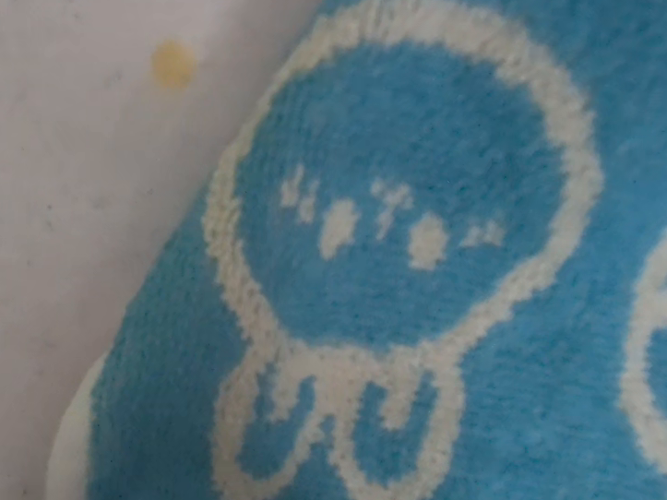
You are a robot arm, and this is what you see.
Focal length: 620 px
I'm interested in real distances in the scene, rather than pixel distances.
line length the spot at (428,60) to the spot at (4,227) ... 60 mm
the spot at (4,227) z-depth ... 81 mm
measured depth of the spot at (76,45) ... 80 mm
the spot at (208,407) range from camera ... 86 mm
